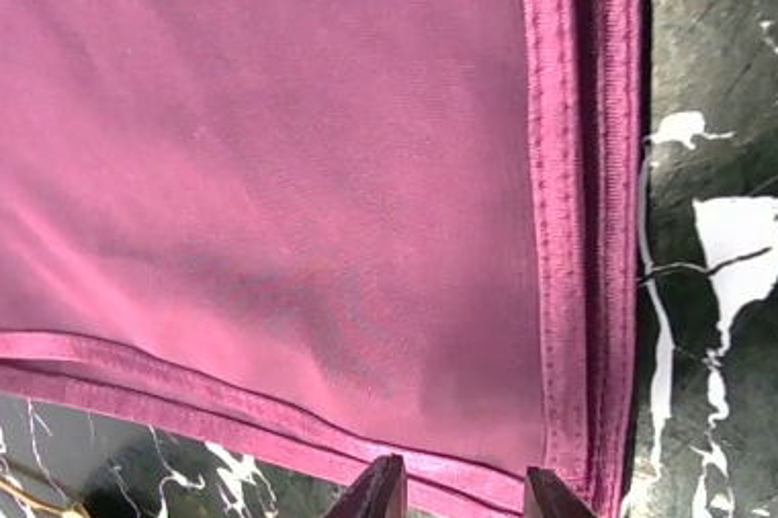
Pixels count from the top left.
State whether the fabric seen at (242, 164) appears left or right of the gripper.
From what I can see, left.
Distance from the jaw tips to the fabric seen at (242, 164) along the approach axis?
Roughly 0.052 meters.
